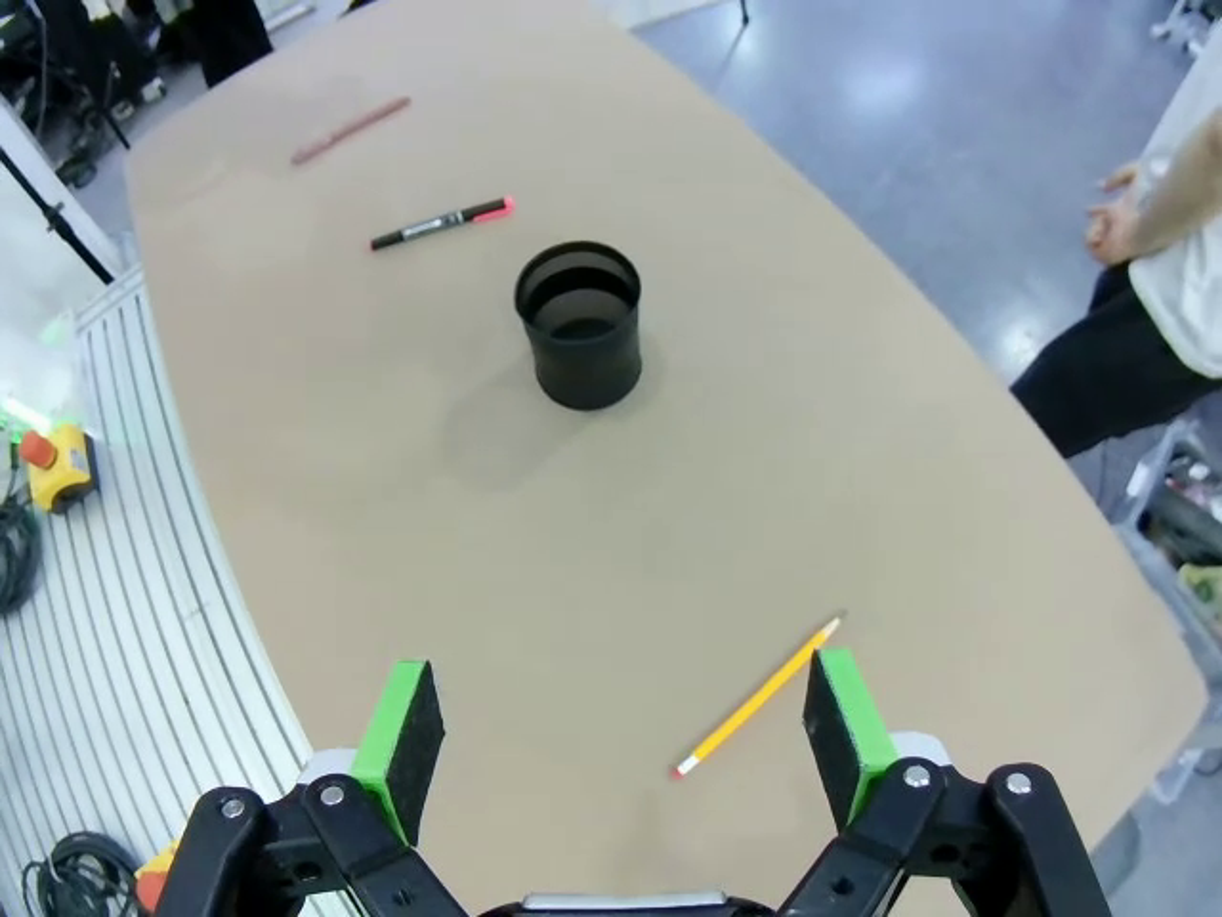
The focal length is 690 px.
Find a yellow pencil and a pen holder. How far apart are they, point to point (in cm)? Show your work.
Yellow pencil: at (732, 726), depth ≈ 42.7 cm
Pen holder: at (579, 291), depth ≈ 49.5 cm
Offset across the image ≈ 31.5 cm
Depth offset = 49.5 - 42.7 = 6.8 cm
Straight-line distance = √(offset across the image² + depth offset²) = √(31.5² + 6.8²) = 32.2 cm
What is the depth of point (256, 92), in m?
0.696
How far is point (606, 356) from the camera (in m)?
0.451
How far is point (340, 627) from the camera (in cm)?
46.7
